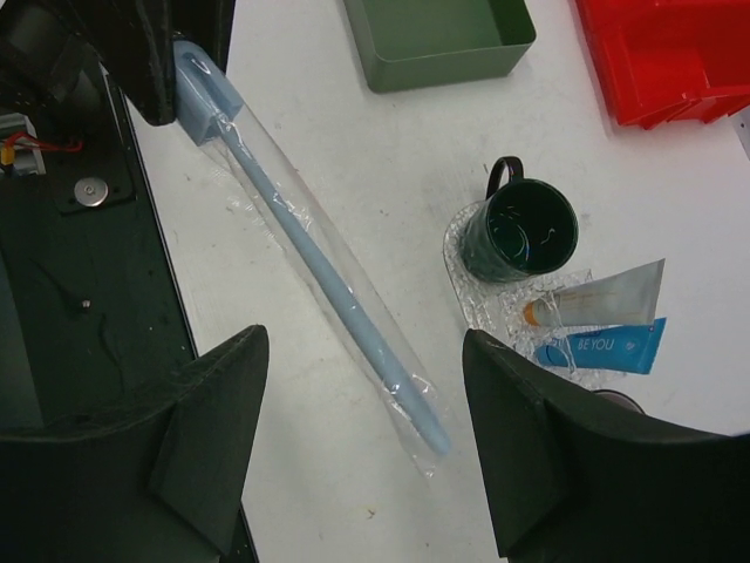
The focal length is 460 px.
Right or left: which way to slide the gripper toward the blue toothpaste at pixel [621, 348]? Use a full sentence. To line up with the blue toothpaste at pixel [621, 348], the gripper must shift right.
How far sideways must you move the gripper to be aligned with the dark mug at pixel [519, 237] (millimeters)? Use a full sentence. For the fingers to line up with the dark mug at pixel [519, 237], the hand should shift 158 mm to the right.
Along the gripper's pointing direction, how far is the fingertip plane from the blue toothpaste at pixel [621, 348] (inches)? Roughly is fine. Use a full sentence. The blue toothpaste at pixel [621, 348] lies ahead of the gripper tips, along the gripper axis, by 4 in.
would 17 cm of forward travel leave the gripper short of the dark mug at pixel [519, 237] yes
